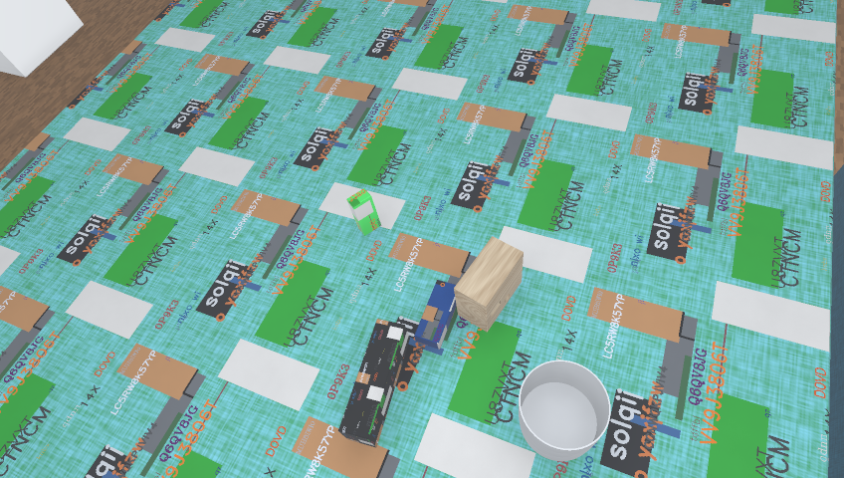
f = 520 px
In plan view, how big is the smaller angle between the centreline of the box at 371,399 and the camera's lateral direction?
74 degrees.
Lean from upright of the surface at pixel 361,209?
0 degrees.
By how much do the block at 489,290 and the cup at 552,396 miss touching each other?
6 centimeters.
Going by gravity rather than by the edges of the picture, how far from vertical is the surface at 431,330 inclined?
90 degrees.
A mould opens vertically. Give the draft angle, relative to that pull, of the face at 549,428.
90 degrees.
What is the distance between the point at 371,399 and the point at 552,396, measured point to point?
15 centimeters.
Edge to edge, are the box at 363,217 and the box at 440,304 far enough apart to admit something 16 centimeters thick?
No.
